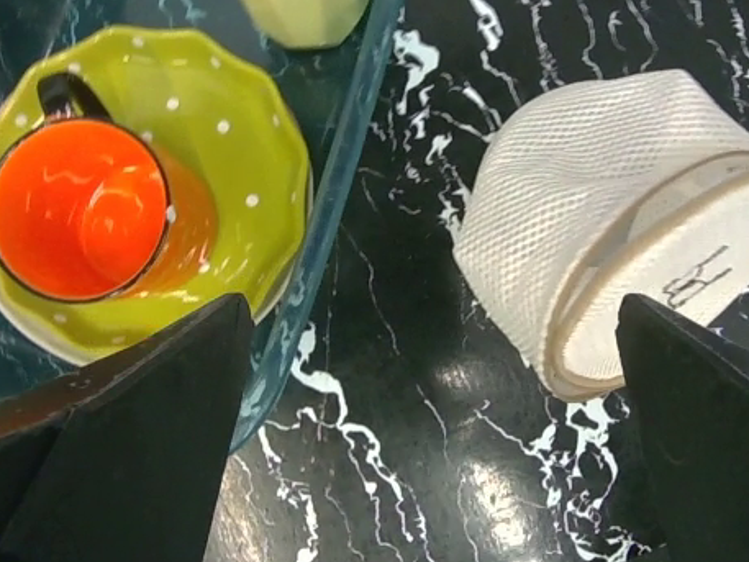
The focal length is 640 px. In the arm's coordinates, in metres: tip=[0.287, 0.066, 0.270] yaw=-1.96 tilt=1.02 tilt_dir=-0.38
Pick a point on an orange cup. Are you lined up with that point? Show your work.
Orange cup: pixel (94, 215)
Going straight down, the gripper lands at: (439, 319)
Error right in the image ≈ -0.176 m
Error up in the image ≈ 0.053 m
Image right, in the arm's axes = (cos(yaw), sin(yaw)) = (cos(-1.96), sin(-1.96)) = (-0.379, -0.925)
Image up, in the arm's axes = (-sin(yaw), cos(yaw)) = (0.925, -0.379)
Move = error right × image right + error up × image up = -0.176 × (-0.379, -0.925) + 0.053 × (0.925, -0.379) = (0.116, 0.143) m
New position = tip + move = (0.287, 0.066) + (0.116, 0.143) = (0.403, 0.209) m
Length of the move = √(0.116² + 0.143²) = 0.184 m
Lined up (within 0.02 m)? 0.184 ≥ 0.02, so no
